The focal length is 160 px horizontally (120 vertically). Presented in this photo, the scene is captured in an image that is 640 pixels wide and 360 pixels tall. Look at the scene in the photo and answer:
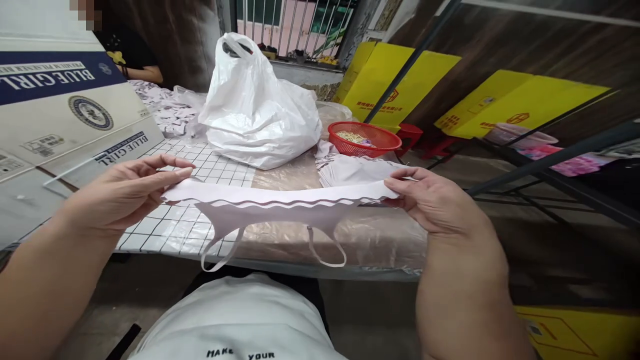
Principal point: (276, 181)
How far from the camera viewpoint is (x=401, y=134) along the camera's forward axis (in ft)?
6.588

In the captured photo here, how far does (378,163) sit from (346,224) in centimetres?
28.7

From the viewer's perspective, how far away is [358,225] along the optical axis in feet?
1.392

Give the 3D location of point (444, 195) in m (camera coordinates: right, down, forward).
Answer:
(0.193, 0.022, 0.183)

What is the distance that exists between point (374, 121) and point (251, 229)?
2050 mm

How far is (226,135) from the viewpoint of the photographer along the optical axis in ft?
1.587

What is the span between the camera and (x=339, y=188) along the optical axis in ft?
0.716

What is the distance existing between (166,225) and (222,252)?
0.155 m

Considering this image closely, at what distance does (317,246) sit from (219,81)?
60.0 cm

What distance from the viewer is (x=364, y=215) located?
459 millimetres

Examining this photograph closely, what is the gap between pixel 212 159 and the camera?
57.7 cm

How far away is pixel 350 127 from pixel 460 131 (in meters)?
1.862

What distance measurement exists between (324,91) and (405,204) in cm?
212.5

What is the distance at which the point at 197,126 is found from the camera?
63.5cm

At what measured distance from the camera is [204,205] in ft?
0.827

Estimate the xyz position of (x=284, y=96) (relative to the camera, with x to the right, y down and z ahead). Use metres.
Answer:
(0.025, -0.339, 0.481)

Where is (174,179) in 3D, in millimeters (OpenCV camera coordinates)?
(-109, -2, 169)

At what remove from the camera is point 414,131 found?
190.9 centimetres
